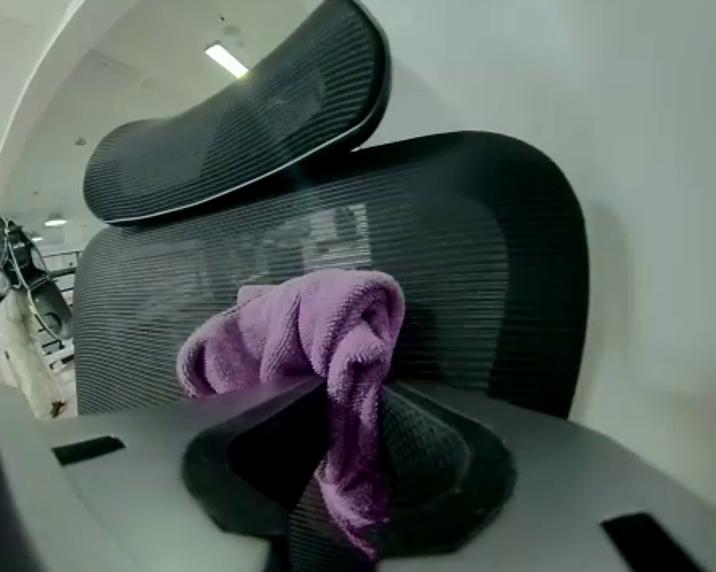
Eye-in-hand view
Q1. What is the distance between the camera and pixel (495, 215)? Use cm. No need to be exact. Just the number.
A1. 13

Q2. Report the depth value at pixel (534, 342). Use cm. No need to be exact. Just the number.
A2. 12

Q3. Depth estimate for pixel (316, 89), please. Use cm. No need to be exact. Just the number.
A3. 13

